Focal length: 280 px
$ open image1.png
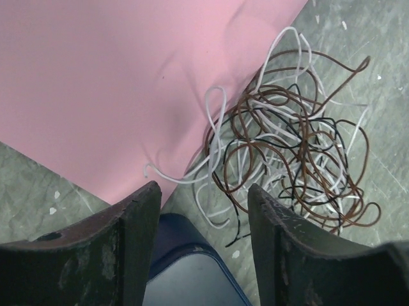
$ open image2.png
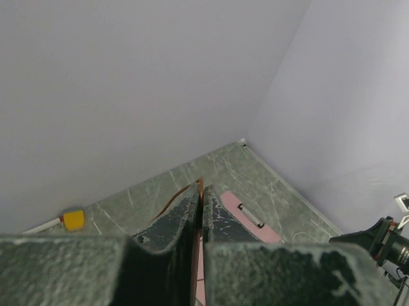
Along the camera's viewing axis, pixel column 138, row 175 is 790mm out.
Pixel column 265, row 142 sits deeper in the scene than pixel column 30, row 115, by 591mm.
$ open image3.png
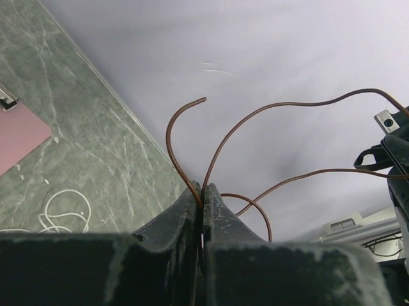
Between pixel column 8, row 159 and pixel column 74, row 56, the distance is 277mm.
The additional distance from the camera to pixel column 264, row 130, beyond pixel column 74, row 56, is 84mm.
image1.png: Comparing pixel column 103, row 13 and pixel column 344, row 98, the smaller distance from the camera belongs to pixel column 103, row 13.
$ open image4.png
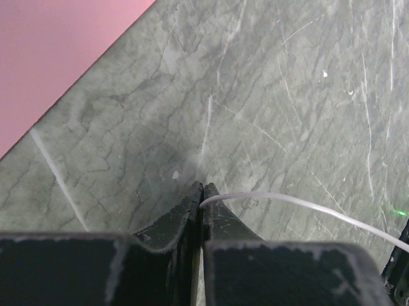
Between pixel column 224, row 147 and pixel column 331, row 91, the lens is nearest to pixel column 224, row 147.
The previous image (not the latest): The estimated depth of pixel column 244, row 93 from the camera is 604mm.
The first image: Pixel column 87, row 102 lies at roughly 177mm from the camera.
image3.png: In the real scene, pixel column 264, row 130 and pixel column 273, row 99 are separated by 78mm, point to point.
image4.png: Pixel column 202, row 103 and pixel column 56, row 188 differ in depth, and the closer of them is pixel column 56, row 188.
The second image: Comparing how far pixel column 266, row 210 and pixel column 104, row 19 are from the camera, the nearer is pixel column 104, row 19.
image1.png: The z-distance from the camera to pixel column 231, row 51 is 208mm.
